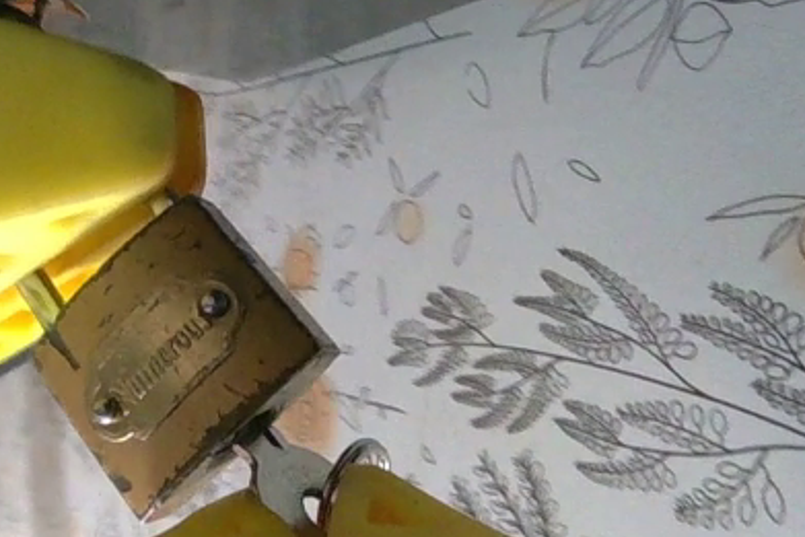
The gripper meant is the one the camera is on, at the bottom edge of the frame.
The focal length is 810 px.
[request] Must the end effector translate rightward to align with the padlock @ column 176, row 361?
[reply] no
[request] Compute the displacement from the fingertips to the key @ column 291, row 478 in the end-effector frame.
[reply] That's 0.1 inches left, 0.3 inches up and 0.1 inches back.
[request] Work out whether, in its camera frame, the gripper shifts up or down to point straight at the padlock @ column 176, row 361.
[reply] Up, in the image.
